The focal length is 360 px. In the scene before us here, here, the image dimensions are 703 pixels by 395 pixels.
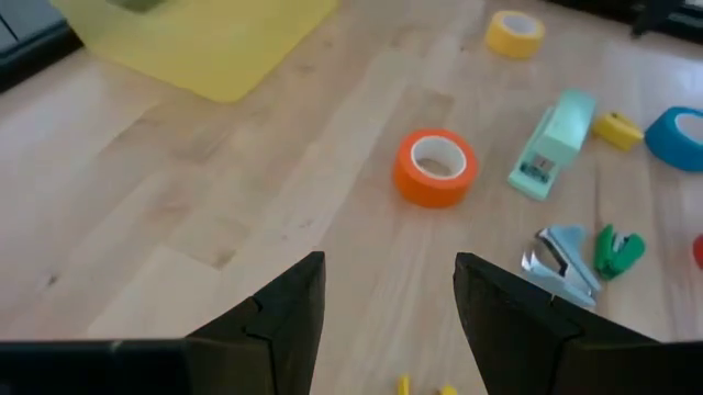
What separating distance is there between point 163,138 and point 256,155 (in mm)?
77

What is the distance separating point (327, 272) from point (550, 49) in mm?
392

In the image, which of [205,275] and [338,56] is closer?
[205,275]

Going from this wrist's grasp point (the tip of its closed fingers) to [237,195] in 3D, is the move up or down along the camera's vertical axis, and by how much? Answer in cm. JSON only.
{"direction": "up", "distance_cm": 2.3}

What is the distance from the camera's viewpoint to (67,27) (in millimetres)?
335

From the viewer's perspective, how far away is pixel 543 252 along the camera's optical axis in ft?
0.836

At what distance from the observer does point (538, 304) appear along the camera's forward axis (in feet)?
0.233

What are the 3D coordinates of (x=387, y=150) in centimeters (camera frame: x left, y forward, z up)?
(-2.8, 30.3, 4.3)

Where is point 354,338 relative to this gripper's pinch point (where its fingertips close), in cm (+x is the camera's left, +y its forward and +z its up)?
(1.0, 10.2, -6.3)

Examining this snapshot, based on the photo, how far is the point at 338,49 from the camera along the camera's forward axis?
0.383 metres

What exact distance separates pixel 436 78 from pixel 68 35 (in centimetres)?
35.9

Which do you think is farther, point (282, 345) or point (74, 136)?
point (74, 136)

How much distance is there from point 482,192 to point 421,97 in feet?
0.394

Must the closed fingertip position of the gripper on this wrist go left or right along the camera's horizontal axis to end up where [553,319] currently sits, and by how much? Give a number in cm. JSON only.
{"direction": "right", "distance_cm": 2.6}

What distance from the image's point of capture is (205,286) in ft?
0.724

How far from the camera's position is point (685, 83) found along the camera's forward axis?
41.0 centimetres

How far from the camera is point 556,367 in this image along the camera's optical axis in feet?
0.199

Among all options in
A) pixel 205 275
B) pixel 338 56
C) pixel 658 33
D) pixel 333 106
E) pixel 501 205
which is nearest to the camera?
pixel 205 275

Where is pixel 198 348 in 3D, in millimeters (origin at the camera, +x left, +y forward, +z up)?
(16, 37, -16)

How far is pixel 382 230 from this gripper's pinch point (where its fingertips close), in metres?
0.147

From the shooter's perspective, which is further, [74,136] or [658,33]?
[658,33]

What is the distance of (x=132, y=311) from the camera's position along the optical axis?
0.208 meters

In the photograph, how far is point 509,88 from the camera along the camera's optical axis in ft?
1.223

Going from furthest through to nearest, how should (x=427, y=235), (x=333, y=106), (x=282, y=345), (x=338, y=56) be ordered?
1. (x=338, y=56)
2. (x=333, y=106)
3. (x=427, y=235)
4. (x=282, y=345)

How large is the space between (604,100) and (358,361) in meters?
0.374

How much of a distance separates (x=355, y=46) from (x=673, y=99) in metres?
0.357

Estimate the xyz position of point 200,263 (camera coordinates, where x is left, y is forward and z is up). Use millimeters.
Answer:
(99, 229, -40)
